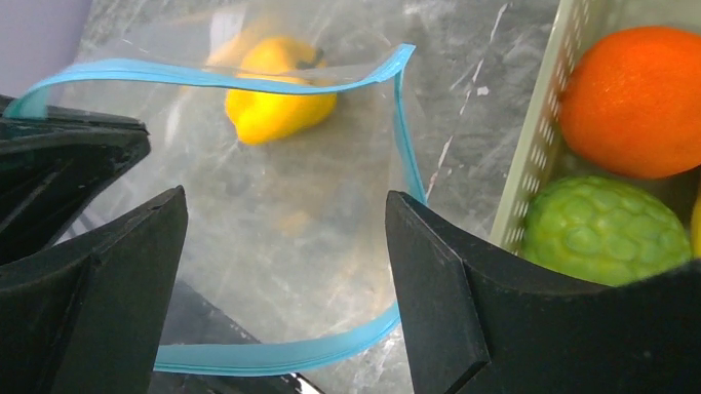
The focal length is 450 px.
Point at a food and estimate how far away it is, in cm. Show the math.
Position in the image: (645, 119)
Edge pixels: (645, 27), (645, 178)
Size in the image = 178 - 27 = 151 px
Actual size ≈ 7.4 cm
Distance = focal length · actual size / size in the image = 450 · 7.4 / 151 = 22.1 cm
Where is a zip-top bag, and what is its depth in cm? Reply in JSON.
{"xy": [323, 140], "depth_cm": 37.3}
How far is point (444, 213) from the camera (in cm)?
31.3
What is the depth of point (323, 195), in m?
0.365
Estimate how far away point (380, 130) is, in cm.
34.7
